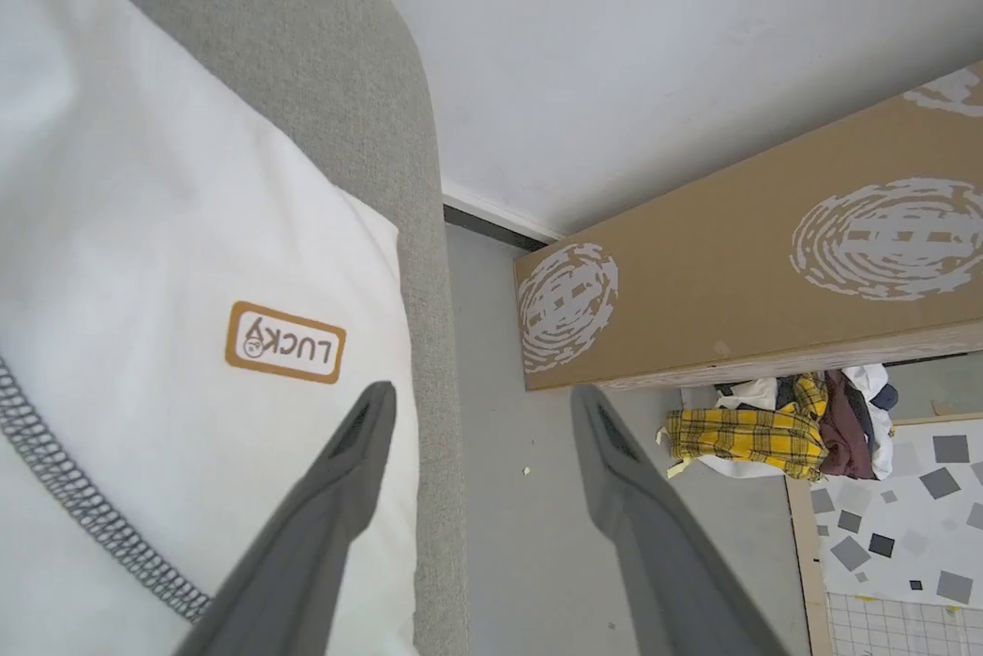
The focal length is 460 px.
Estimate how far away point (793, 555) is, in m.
1.466
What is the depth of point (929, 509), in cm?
132.9
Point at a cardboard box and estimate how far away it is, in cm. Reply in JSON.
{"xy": [880, 245], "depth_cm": 47.9}
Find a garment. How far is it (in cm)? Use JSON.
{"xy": [846, 463], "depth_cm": 97.9}
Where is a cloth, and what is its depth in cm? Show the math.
Position in the image: (771, 437)
Edge pixels: (667, 427), (818, 427)
Size in the image = 818 - 667 = 151 px
Real size ≈ 31.3 cm
Depth = focal length × real size / size in the image = 460 × 31.3 / 151 = 95.4 cm
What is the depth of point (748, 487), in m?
1.341
